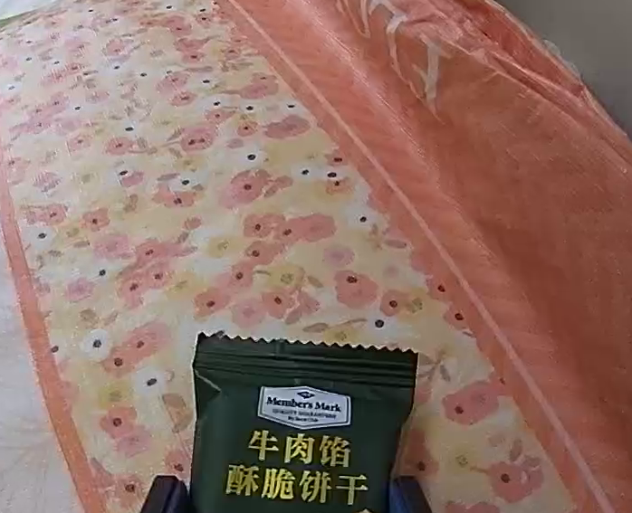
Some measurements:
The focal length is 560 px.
depth reading for pixel (463, 405):
13.0 centimeters.
pixel (95, 221) observed depth:
15.8 centimeters.
farther from camera (pixel (119, 89) vs pixel (210, 392)):
Pixel (119, 89).
viewer distance to pixel (66, 508):
11.2 centimeters.
